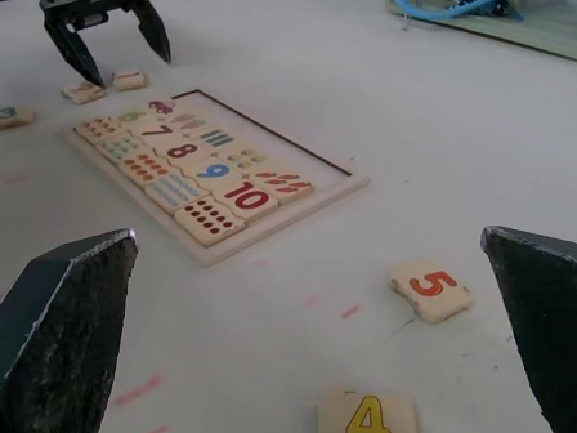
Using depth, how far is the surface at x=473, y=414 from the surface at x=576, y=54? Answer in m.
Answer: approximately 0.424 metres
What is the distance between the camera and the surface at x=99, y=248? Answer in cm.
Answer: approximately 8.5 centimetres
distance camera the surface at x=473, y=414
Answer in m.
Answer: approximately 0.199 metres
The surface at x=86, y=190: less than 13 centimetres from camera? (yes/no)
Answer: no
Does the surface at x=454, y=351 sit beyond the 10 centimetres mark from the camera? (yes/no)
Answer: yes
